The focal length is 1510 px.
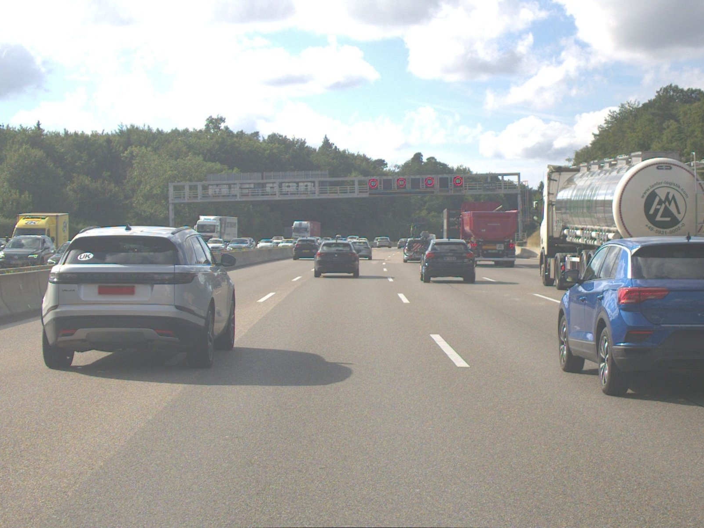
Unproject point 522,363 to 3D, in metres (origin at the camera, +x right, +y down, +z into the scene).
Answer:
(2.11, 1.22, 18.63)

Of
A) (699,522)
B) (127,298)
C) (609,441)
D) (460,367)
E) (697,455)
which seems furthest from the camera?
(460,367)

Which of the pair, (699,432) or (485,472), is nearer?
(485,472)

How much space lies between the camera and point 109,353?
1537cm

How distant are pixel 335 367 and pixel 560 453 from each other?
720cm

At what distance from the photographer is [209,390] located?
15.0 meters

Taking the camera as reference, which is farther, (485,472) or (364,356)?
(364,356)

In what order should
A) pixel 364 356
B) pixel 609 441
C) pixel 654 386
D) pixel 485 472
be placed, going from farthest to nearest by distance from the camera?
pixel 364 356
pixel 654 386
pixel 609 441
pixel 485 472

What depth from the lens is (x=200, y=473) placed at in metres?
9.90

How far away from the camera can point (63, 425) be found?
12.3 metres

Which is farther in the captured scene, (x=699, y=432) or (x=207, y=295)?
(x=207, y=295)

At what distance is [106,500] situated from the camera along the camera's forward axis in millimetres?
8818

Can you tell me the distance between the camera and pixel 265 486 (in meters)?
9.31

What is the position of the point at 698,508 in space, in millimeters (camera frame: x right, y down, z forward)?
(1990, 1397, 8662)

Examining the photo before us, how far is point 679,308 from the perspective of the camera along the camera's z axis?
1277 cm

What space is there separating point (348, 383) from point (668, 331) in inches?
164

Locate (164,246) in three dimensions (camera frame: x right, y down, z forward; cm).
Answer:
(-193, -18, 1553)

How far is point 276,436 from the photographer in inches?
459

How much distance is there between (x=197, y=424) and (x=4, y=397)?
3001mm

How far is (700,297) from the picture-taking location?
12747 mm

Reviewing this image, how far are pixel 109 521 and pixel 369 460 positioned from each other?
2.74 metres

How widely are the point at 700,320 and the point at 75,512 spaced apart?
6.30 m

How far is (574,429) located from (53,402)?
4.90m
